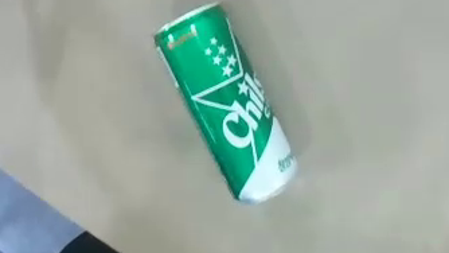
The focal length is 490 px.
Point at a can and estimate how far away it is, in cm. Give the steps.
Position in the image: (213, 73)
Opposite edges: (183, 15), (274, 194)
Size in the image = √((274 − 183)² + (194 − 15)²) = 201 px
Real size ≈ 13.0 cm
Distance from the camera = focal length × real size ÷ size in the image = 490 × 13.0 ÷ 201 = 31.7 cm
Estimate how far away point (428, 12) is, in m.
0.304
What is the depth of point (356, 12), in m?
0.313
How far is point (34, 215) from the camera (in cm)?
160.0
